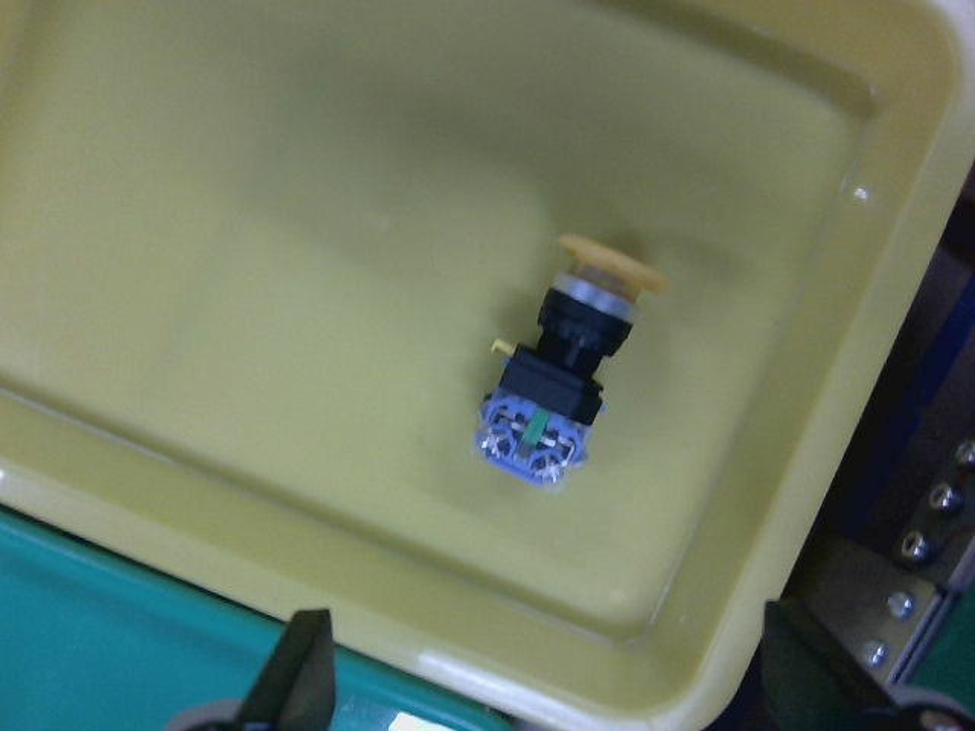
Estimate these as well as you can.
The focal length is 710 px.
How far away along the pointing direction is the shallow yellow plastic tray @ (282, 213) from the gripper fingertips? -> In the pointing direction, the distance still to close between the jaws and the shallow yellow plastic tray @ (282, 213) is 0.098 meters.
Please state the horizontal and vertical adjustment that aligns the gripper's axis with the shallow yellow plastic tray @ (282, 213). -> In the tool frame, pointing the fingers straight at the shallow yellow plastic tray @ (282, 213) calls for a shift of 0.085 meters to the left and 0.100 meters up.
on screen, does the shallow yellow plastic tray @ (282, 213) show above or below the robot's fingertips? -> In the picture, the shallow yellow plastic tray @ (282, 213) is above the robot's fingertips.
